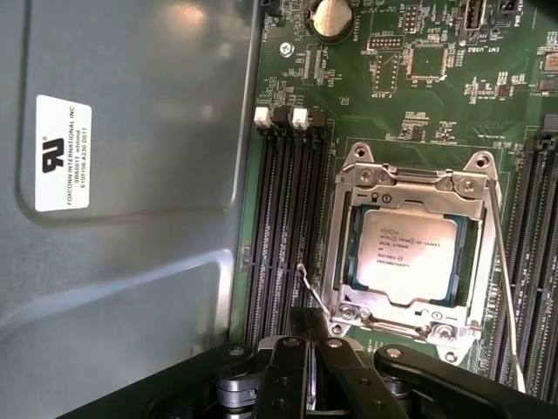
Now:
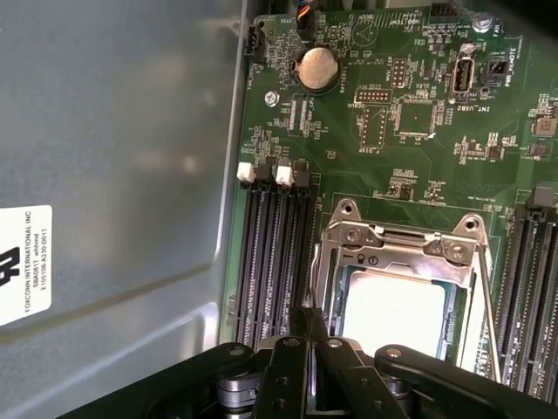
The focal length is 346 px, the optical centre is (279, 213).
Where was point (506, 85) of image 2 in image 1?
[516, 25]
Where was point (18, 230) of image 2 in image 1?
[63, 123]
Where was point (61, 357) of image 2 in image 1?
[96, 260]
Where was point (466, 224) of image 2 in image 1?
[477, 162]
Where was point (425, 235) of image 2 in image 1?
[437, 172]
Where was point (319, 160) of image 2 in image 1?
[333, 106]
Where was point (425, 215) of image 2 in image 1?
[437, 154]
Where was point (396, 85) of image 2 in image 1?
[408, 30]
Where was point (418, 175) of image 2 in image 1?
[429, 117]
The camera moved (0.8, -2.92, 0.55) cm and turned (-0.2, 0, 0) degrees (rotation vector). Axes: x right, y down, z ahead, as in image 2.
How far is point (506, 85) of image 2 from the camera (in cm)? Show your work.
Match in image 1: (516, 25)
Lens distortion: small
With the camera's turn undone = (516, 25) rotated by (0.2, 0, 0) degrees = (516, 23)
Disparity in y = 23 - 85 = -62 px
Pixels from centre = 23 - 213 = -190 px
Depth = (focal length * move down - pixels from centre * move ahead) / disparity = (346 * (-2.92) - (-190) * 0.55) / (-62) = (-1010.32 - (-104.5)) / (-62) = -905.82 / (-62) = 14.6 cm
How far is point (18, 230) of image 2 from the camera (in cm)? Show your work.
Match in image 1: (63, 123)
Lens distortion: small
With the camera's turn undone = (63, 123) rotated by (0.2, 0, 0) degrees = (63, 122)
Disparity in y = 122 - 230 = -108 px
Pixels from centre = 122 - 213 = -91 px
Depth = (focal length * move down - pixels from centre * move ahead) / disparity = (346 * (-2.92) - (-91) * 0.55) / (-108) = (-1010.32 - (-50.05)) / (-108) = -960.27 / (-108) = 8.9 cm
